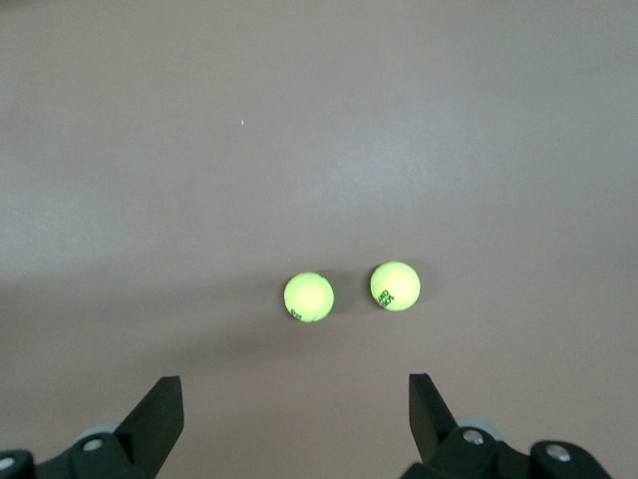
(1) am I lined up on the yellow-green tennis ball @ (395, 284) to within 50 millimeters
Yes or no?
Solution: no
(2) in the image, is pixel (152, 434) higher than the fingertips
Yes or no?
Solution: no
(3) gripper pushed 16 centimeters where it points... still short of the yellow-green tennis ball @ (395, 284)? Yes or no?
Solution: yes
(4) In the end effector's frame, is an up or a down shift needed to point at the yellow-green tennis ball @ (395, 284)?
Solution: down
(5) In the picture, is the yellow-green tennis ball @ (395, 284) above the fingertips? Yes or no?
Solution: yes
